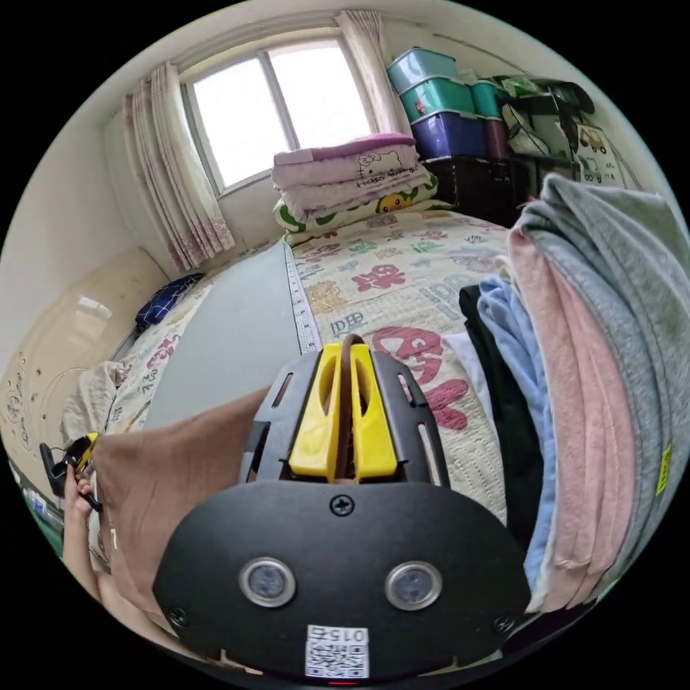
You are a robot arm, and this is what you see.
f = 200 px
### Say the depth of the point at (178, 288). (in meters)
Roughly 1.377 m from the viewpoint.

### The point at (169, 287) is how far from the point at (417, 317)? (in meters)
Roughly 2.060 m in a straight line.

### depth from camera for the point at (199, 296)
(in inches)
That's 44.2 in.

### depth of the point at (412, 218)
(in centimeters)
Looks like 101.0 cm.

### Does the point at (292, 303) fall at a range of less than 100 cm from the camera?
Yes

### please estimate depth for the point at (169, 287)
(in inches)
Close to 55.2 in.

